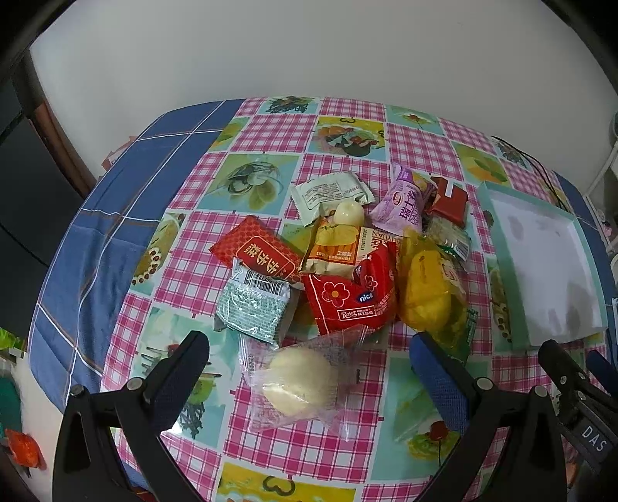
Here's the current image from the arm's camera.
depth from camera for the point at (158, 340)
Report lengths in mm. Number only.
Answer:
198
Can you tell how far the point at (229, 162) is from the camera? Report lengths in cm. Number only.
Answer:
31.6
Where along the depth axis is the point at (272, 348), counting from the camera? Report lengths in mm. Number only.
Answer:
173
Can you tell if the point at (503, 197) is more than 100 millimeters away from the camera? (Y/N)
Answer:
Y
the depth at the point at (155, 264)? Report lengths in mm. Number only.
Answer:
240
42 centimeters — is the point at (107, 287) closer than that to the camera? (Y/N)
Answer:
Y
